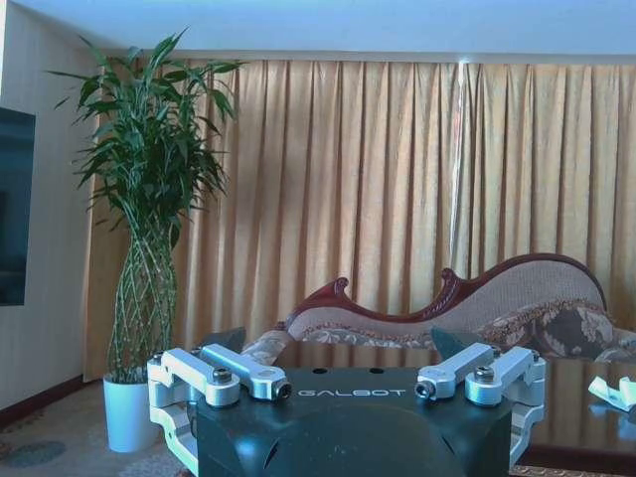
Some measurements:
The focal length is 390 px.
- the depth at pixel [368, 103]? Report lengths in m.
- It's 2.678 meters away.
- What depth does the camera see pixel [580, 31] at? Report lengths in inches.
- It's roughly 83.4 inches from the lens.
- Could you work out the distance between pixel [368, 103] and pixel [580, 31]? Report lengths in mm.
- Close to 1243 millimeters.
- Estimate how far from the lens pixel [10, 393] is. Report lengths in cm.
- Estimated at 215.5 centimeters.
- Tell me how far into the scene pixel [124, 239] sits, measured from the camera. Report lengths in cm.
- Looks like 265.5 centimeters.
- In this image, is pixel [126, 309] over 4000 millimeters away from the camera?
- no
